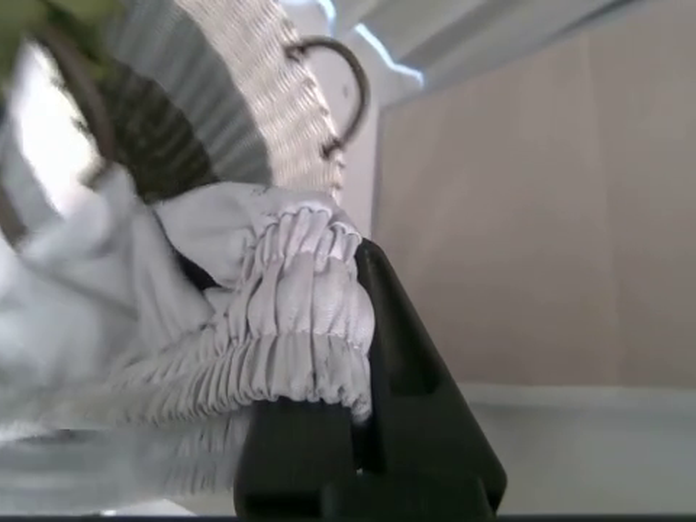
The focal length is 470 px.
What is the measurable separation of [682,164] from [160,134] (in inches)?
34.14

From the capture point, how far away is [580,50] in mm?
1014

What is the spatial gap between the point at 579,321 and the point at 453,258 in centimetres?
28.8

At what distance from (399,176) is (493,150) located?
25.3 cm

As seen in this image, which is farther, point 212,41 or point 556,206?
point 556,206

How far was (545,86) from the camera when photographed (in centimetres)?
104.1

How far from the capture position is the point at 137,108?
71.7 cm

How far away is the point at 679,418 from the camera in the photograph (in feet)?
2.428

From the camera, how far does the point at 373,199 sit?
1.278 m

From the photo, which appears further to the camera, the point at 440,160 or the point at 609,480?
the point at 440,160

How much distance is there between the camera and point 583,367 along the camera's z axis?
83.2 cm

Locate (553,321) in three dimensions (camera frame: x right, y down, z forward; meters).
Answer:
(0.369, 0.109, 0.885)

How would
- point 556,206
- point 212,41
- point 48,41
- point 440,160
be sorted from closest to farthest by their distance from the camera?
point 48,41 → point 212,41 → point 556,206 → point 440,160

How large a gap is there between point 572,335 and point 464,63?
33.94 inches

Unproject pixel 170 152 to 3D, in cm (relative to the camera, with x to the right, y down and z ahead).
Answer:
(-29.6, -18.1, 75.0)

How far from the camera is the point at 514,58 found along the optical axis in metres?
1.136

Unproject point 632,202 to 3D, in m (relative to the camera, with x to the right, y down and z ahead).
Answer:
(0.491, -0.102, 0.858)

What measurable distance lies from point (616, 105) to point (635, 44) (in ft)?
0.415

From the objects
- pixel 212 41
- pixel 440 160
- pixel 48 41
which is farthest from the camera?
pixel 440 160

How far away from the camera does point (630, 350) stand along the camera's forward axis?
31.40 inches

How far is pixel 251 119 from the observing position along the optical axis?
621 millimetres

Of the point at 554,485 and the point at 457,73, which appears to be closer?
the point at 554,485

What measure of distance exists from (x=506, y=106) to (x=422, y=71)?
43.1cm
